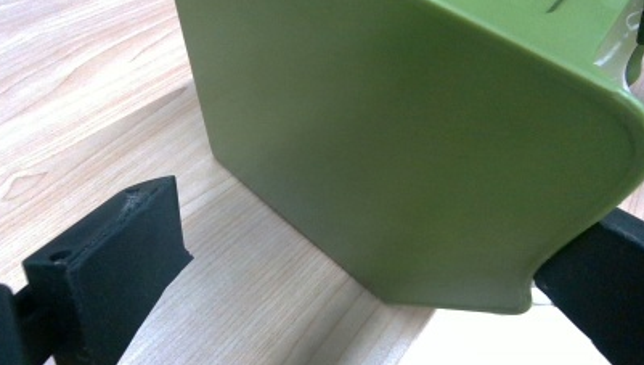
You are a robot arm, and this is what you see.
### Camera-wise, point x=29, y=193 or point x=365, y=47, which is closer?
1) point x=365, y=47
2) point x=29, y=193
1) point x=365, y=47

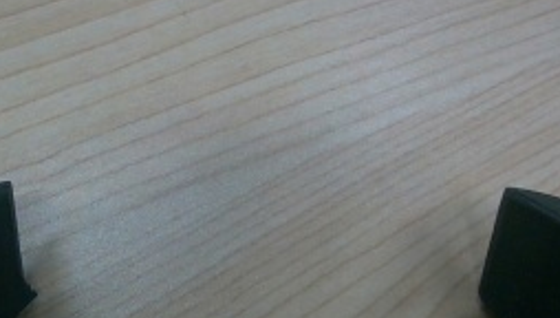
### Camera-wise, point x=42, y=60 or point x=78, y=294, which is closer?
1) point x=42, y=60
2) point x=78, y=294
2) point x=78, y=294

